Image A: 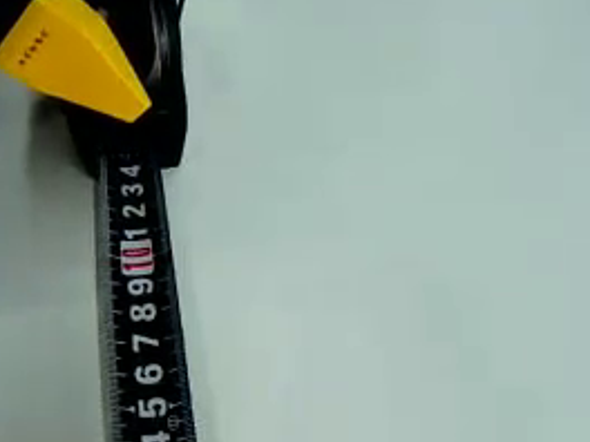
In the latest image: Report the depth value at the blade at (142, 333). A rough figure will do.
12 cm.

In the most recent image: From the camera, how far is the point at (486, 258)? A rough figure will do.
18 cm.

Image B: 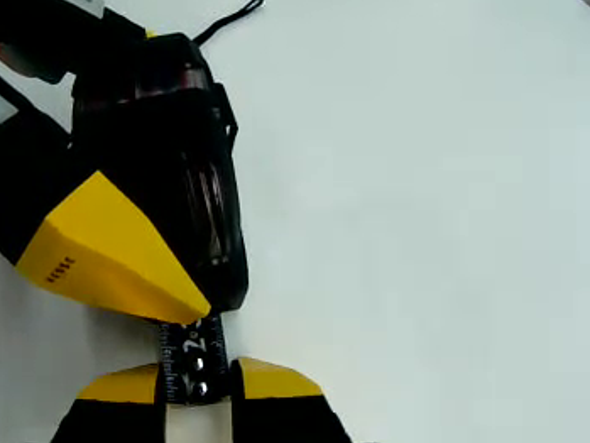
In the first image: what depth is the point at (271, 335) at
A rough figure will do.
15 cm.

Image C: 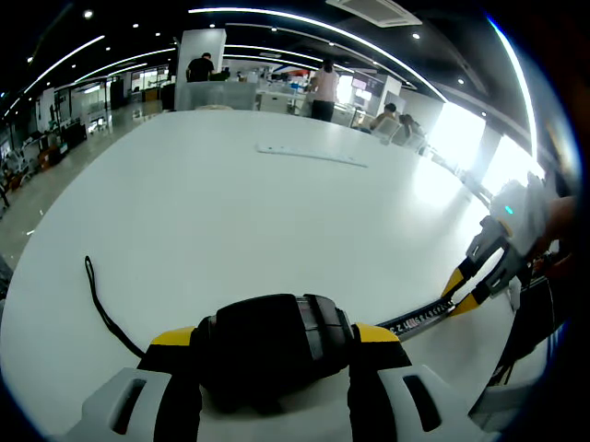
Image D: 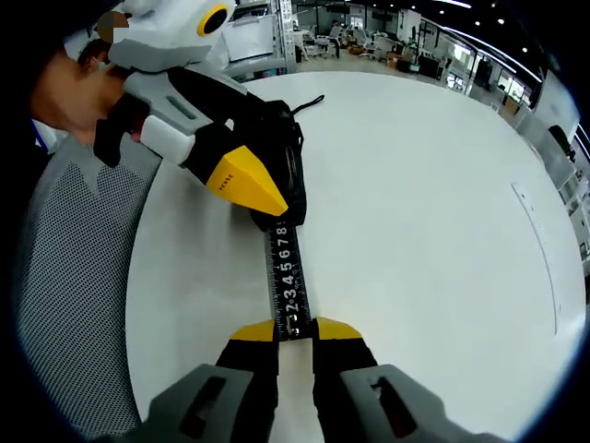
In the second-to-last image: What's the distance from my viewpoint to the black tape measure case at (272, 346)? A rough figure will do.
7 cm.

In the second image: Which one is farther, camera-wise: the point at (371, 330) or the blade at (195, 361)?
The point at (371, 330).

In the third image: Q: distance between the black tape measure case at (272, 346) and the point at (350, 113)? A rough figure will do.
366 cm.

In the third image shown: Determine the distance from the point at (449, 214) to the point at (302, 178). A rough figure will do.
47 cm.

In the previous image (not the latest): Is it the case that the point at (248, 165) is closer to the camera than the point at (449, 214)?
Yes.

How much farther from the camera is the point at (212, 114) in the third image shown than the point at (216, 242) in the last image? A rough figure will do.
51 cm.

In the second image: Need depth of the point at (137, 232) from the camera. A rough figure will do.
8 cm.

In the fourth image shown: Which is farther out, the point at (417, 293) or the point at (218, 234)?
The point at (218, 234).

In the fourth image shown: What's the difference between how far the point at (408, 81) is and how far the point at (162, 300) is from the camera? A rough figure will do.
24 cm.

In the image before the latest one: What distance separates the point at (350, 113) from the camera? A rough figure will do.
280 cm.

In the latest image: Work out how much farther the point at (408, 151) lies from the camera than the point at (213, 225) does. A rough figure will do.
3 cm.

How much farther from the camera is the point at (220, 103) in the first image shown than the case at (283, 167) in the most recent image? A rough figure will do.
9 cm.

